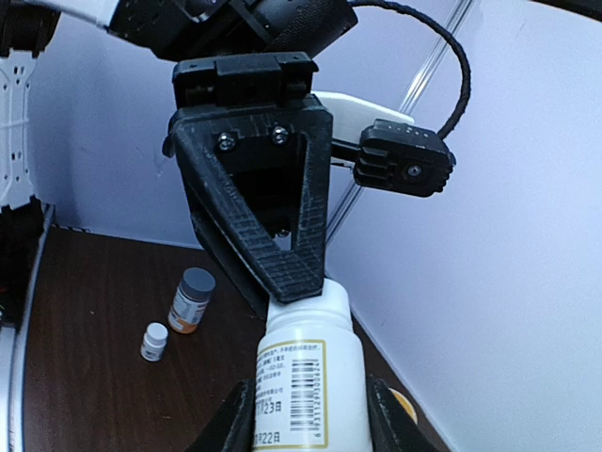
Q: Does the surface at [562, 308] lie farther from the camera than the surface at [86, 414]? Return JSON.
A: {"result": true}
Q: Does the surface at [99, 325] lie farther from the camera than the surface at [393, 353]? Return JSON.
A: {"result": false}
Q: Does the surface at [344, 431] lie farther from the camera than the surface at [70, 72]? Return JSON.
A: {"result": false}
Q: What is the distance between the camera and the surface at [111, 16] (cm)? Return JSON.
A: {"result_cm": 17.0}
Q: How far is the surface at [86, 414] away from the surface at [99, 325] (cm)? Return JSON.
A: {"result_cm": 15.0}
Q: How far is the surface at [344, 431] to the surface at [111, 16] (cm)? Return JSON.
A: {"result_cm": 27.3}
